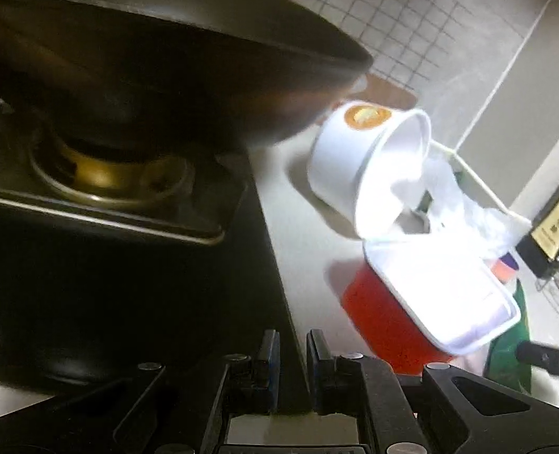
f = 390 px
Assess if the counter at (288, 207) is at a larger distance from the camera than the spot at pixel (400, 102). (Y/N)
N.
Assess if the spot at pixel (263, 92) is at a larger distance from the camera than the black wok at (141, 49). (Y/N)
Y.
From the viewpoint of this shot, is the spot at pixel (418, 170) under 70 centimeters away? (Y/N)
Y.
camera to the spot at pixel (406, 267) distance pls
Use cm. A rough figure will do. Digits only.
35
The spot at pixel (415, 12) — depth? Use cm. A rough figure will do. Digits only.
55
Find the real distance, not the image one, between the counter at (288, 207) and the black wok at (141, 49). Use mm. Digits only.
258
